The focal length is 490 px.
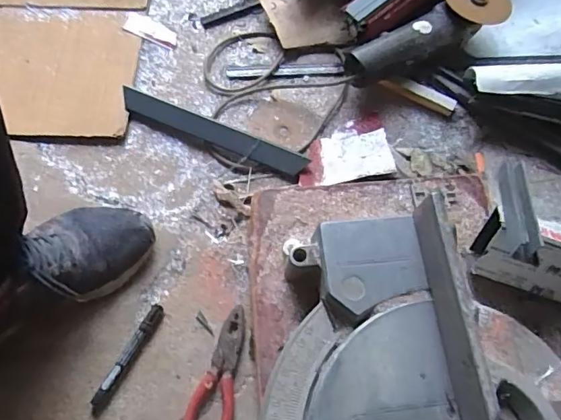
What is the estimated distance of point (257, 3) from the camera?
78.9cm

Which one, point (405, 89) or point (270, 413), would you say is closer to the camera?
point (270, 413)

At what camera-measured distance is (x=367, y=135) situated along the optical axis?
699 mm

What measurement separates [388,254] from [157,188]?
33.1cm

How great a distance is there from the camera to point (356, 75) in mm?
687

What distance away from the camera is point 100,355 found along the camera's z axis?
59.8 centimetres

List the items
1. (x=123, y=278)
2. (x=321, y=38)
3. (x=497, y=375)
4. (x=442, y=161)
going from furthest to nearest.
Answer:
(x=321, y=38)
(x=442, y=161)
(x=123, y=278)
(x=497, y=375)

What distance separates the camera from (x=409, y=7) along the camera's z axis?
72.2cm

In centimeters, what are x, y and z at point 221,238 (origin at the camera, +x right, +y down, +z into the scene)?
(-7.7, 3.7, 64.5)

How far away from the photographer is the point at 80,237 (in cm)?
59.0

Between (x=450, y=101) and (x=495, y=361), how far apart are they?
39.7 cm

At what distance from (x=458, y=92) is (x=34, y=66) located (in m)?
0.641

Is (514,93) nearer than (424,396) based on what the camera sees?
No

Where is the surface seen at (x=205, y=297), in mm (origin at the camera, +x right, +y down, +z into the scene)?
(-94, 109, 623)

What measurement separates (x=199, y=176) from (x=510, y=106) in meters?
0.441

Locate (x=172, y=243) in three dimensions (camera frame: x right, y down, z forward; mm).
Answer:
(-140, 43, 646)

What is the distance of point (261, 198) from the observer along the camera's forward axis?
2.097 feet

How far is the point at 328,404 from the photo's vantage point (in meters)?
0.481

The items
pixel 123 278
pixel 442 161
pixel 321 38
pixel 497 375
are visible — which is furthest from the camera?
pixel 321 38

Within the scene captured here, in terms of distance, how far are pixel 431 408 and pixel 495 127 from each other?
419 millimetres

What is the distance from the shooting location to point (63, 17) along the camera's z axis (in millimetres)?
776

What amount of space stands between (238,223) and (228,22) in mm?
346

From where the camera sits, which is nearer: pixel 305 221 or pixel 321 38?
pixel 305 221
